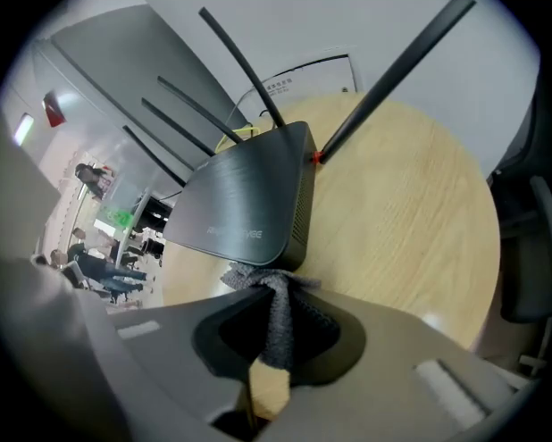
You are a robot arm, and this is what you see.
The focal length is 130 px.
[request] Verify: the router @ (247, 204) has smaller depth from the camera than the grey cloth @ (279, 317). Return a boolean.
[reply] false
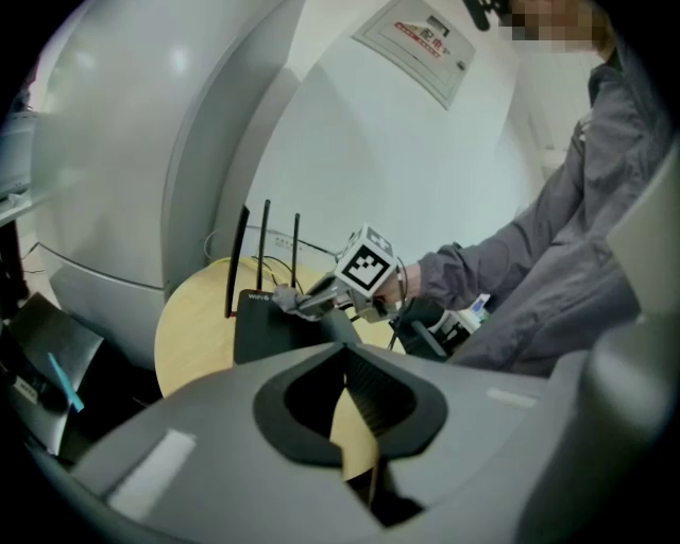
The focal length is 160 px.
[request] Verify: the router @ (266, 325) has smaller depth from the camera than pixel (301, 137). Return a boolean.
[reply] true
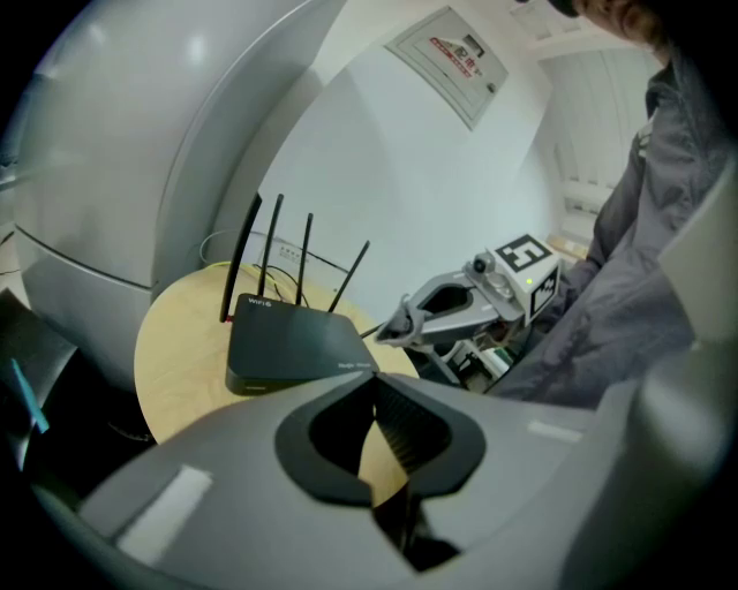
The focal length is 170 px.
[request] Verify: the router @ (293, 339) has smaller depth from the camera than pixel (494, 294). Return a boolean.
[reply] false
